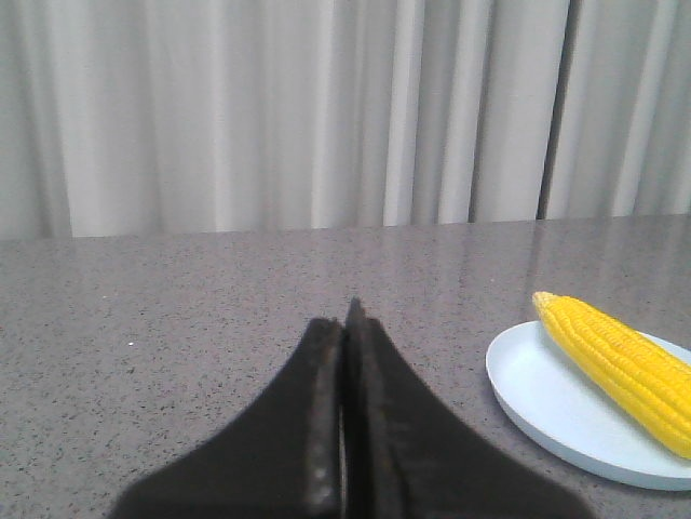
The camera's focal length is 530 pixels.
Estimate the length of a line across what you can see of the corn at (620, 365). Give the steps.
Actual span ≈ 5.0 cm
Opposite edges: (601, 387), (646, 338)
Span in pixels = √((646 − 601)² + (387 − 338)²) = 67 px
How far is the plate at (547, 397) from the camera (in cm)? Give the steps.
Actual span ≈ 14.8 cm
Opposite edges: (492, 341), (652, 488)
Span in pixels = √((652 − 492)² + (488 − 341)²) = 217 px
Depth = focal length × actual span ÷ span in pixels = 530 × 14.8 ÷ 217 = 36.1 cm
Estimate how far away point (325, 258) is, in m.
0.649
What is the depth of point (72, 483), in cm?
31.3
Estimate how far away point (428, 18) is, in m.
0.705
